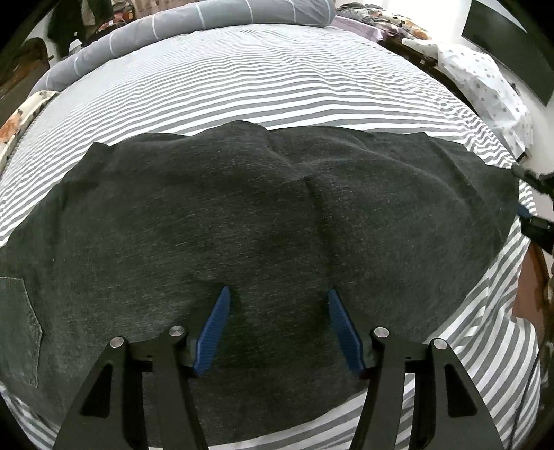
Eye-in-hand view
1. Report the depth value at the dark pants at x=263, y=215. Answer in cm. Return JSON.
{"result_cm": 12.5}
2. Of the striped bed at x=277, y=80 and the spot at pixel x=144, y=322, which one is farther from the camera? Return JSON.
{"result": "striped bed at x=277, y=80"}
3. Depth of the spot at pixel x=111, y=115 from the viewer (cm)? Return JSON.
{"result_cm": 19.8}
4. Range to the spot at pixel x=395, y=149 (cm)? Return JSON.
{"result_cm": 18.4}
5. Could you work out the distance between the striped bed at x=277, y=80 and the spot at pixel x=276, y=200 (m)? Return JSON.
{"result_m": 0.221}
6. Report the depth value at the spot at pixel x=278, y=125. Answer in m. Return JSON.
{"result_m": 0.185}
